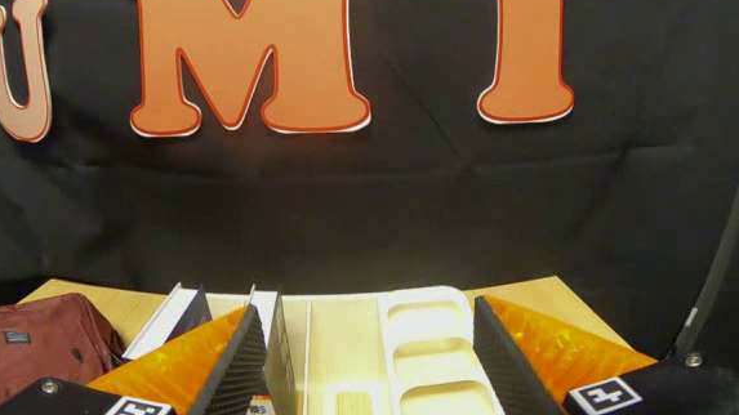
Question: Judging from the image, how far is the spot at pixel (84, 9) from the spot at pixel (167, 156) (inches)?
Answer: 12.0

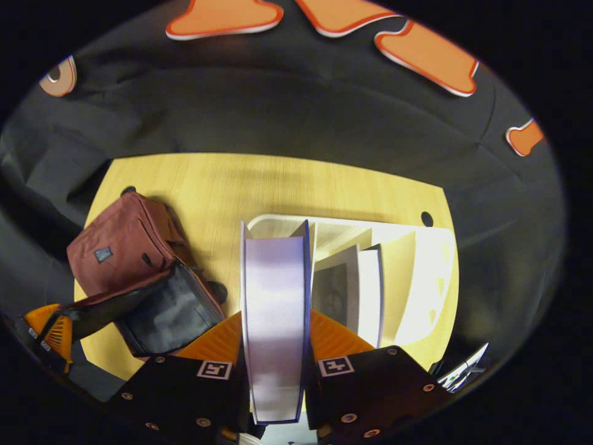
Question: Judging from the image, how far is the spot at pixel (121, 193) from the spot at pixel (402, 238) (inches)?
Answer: 26.6

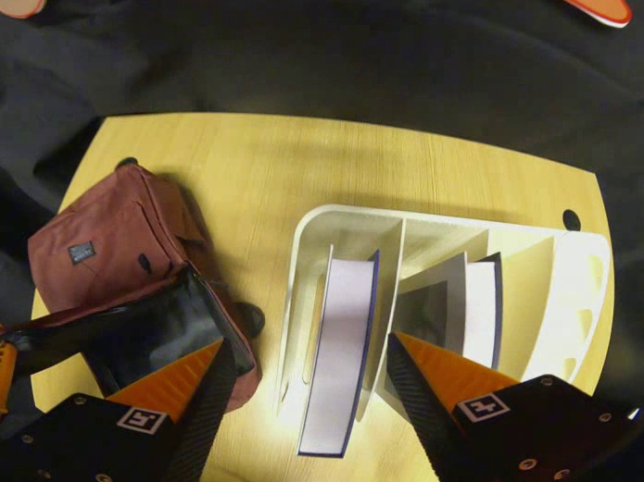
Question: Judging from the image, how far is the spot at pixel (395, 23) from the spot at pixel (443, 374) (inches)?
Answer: 12.5

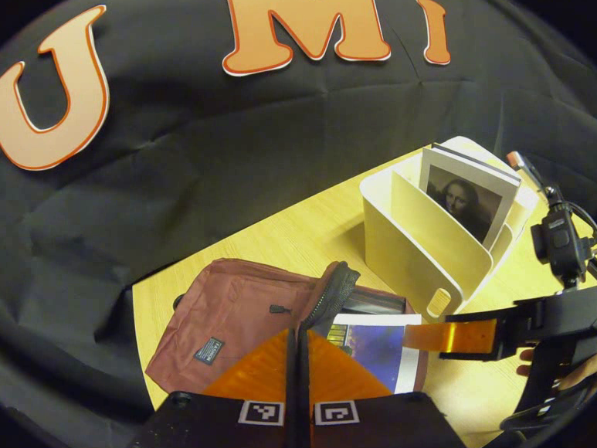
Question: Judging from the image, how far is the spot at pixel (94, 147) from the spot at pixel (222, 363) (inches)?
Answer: 17.1

